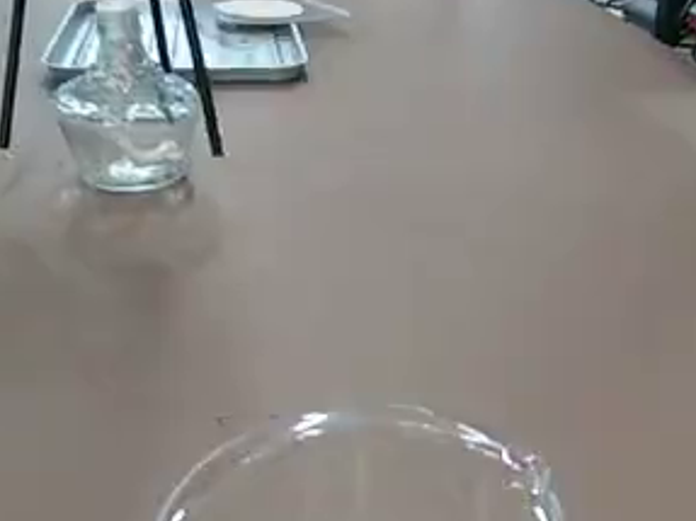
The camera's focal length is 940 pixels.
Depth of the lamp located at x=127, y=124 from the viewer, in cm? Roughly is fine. 51 centimeters
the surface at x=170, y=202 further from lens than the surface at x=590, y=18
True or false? false
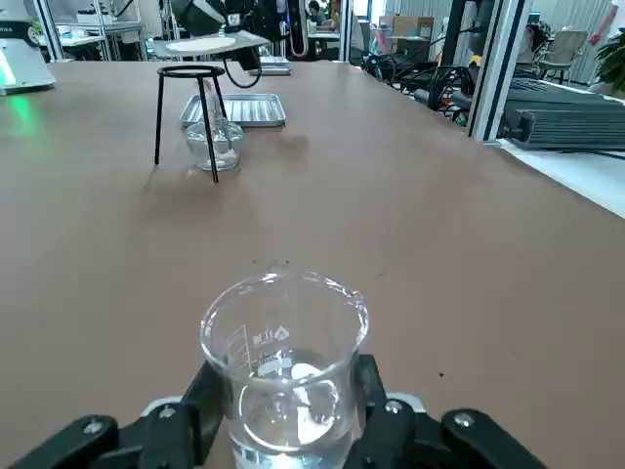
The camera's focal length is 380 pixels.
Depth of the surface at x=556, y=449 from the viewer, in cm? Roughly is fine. 19 centimeters
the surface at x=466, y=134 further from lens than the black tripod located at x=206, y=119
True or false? true
